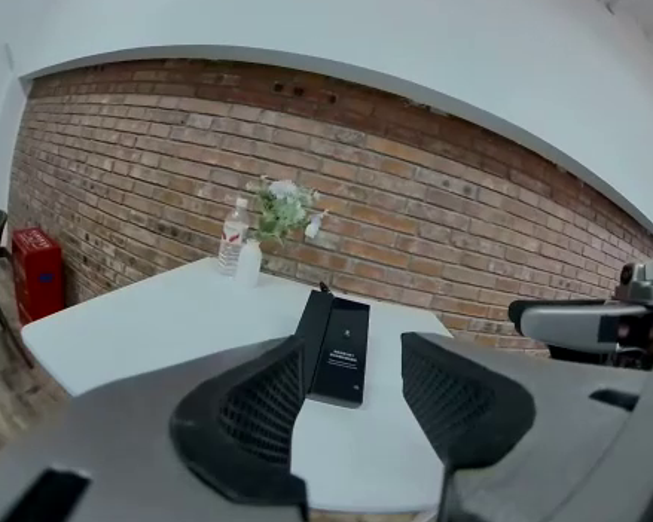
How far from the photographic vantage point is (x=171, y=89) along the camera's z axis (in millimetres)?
665

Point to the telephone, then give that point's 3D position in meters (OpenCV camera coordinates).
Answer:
(335,350), at (0.012, 0.143, 0.354)

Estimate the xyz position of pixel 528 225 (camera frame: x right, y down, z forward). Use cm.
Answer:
(78.2, -11.5, 66.6)

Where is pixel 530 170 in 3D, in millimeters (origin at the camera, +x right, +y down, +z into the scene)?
(788, -331, 619)

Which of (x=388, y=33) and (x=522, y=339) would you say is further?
(x=522, y=339)

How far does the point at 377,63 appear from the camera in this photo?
1.572ft

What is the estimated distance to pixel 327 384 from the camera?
309mm

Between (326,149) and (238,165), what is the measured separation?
1.004 ft

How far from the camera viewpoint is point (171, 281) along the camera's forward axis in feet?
1.713

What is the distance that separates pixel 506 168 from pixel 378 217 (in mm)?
534

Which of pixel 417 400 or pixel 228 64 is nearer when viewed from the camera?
pixel 417 400

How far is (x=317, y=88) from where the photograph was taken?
2.073ft

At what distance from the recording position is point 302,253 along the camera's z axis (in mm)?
748

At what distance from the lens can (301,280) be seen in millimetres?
767

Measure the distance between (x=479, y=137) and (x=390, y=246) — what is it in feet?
1.711

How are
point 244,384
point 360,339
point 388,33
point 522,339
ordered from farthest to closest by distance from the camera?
point 522,339
point 388,33
point 360,339
point 244,384

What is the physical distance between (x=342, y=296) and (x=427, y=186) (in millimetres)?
468

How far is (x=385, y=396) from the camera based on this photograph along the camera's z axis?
0.341 meters
